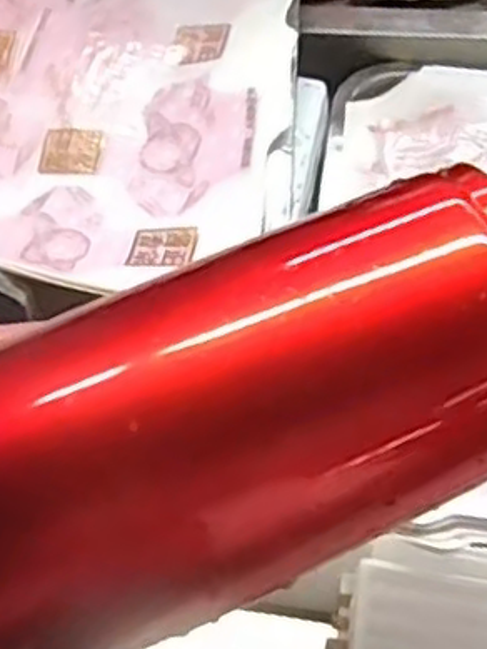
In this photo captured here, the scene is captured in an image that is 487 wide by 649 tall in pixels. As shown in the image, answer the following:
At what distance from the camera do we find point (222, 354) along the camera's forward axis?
23.3cm

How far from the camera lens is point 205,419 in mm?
233

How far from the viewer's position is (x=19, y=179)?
48.9 cm

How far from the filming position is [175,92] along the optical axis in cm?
50.5

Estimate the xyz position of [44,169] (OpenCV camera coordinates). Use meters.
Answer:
(-0.095, -0.074, 0.492)

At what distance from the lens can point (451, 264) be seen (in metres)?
0.236

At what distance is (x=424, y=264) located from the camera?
23.7 cm

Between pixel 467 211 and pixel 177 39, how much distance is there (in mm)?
326

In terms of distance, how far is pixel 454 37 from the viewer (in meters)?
0.559

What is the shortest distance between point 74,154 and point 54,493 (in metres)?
0.294

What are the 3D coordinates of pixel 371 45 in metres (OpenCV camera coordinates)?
(0.071, -0.155, 0.570)

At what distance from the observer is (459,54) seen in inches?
22.20

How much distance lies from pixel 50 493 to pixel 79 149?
0.975 ft

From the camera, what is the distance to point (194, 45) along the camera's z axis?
1.727 ft

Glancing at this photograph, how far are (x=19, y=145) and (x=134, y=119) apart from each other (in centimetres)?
5.7

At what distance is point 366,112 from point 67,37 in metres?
0.163

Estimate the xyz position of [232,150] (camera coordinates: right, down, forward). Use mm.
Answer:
(-5, -80, 473)
